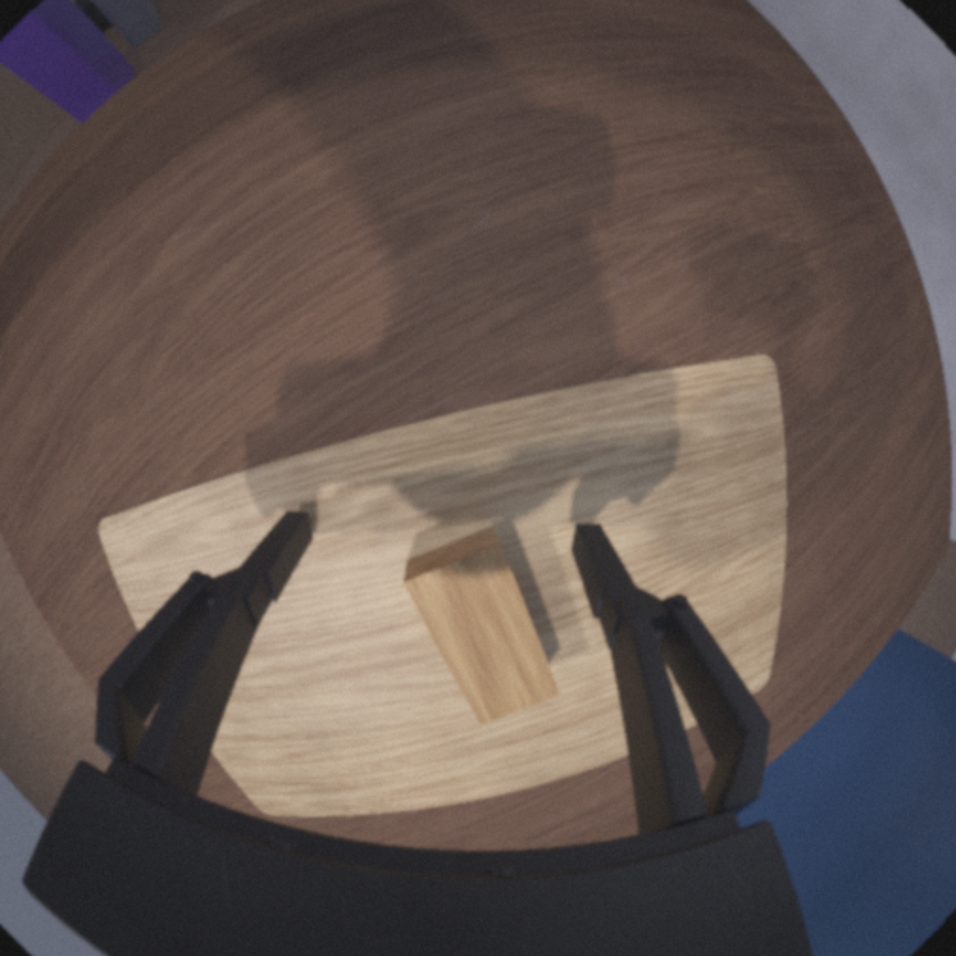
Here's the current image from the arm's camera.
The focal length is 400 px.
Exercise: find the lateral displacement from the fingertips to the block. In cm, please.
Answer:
Right 1.6cm
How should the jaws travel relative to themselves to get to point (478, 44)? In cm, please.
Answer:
Right 1.4cm, up 23.0cm, forward 7.7cm
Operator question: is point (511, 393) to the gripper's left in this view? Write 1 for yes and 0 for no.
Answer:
0
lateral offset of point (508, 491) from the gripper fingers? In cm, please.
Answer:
Right 2.6cm
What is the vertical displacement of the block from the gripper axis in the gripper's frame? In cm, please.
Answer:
Down 2.8cm
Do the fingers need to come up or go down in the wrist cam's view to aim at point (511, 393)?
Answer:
Up
